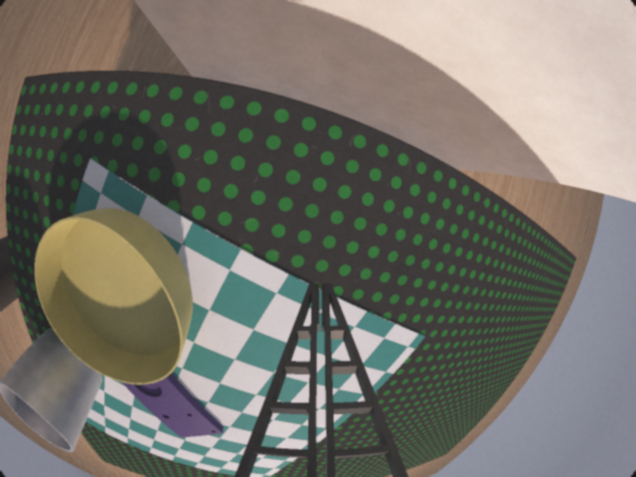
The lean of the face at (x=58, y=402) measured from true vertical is 0°.
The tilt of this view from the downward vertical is 21°.
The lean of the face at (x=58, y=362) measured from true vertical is 2°.
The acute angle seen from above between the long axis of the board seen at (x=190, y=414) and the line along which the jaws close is 75°.
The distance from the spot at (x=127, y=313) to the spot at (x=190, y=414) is 0.15 m.
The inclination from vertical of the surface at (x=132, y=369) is 1°.
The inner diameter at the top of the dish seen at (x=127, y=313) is 0.14 m.
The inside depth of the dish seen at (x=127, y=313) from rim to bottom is 0.04 m.
